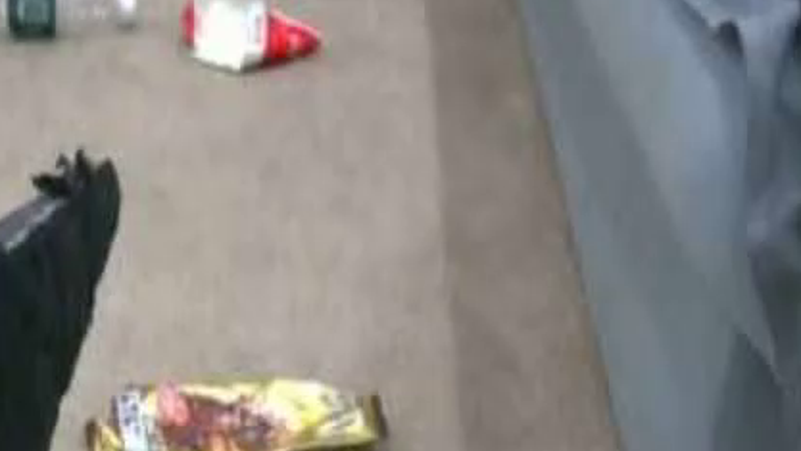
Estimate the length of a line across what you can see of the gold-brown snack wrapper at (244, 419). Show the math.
Physical size ≈ 19.6 cm
Opposite edges: (87, 450), (374, 395)
Size in pixels = √((374 − 87)² + (450 − 395)²) = 292 px
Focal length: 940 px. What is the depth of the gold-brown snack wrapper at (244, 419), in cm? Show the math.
Distance = focal length × physical size ÷ size in pixels = 940 × 19.6 ÷ 292 = 63.1 cm
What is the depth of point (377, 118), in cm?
102.5
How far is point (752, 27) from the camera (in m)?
0.408
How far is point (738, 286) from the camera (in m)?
0.432
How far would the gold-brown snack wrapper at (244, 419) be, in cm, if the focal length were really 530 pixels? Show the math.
Distance = focal length × physical size ÷ size in pixels = 530 × 19.6 ÷ 292 = 35.6 cm
